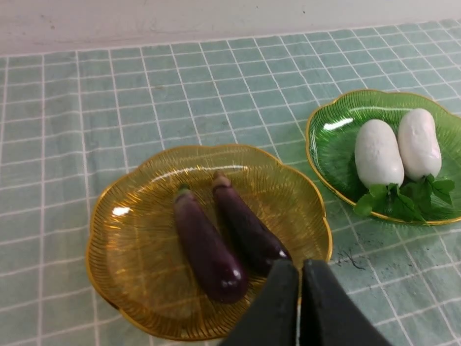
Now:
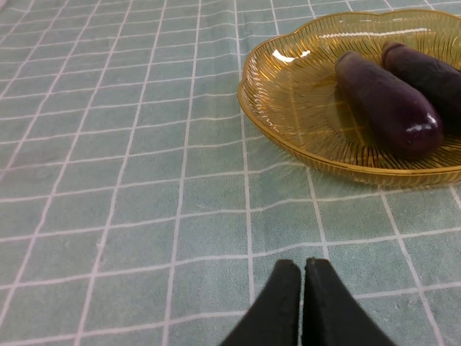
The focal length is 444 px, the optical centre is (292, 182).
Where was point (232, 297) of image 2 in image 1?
out of view
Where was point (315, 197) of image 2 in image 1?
out of view
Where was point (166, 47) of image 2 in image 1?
[12, 164]
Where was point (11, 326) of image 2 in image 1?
out of view
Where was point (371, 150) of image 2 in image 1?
[199, 290]
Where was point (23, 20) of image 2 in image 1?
out of view
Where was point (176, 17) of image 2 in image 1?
[18, 118]
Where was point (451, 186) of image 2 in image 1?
hidden
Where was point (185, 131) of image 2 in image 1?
[39, 280]
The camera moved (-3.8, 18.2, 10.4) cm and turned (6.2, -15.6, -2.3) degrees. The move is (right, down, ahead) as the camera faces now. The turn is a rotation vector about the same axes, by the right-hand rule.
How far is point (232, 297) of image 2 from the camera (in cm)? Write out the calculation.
In image 1: out of view, so can't triangulate
Depth by eye ≈ 25.4 cm
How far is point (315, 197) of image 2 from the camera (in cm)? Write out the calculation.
In image 1: out of view, so can't triangulate
Depth by eye ≈ 31.0 cm
